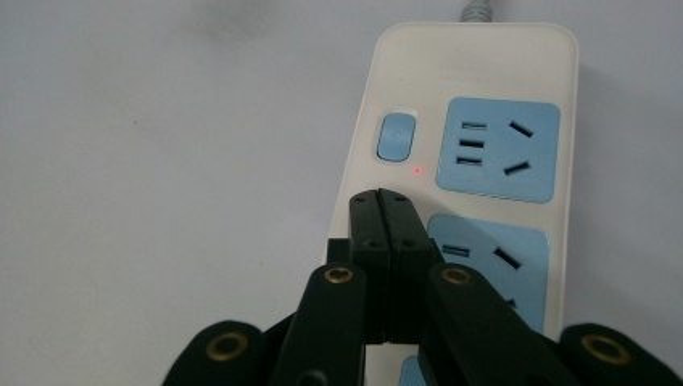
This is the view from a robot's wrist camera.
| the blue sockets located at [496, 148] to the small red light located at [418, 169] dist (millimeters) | 25 |
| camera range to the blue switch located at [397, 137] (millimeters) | 120 |
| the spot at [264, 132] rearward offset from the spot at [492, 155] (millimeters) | 58 |
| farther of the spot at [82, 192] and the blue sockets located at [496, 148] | spot at [82, 192] |
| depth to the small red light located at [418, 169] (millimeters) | 114 |
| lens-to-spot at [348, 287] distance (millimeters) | 64 |
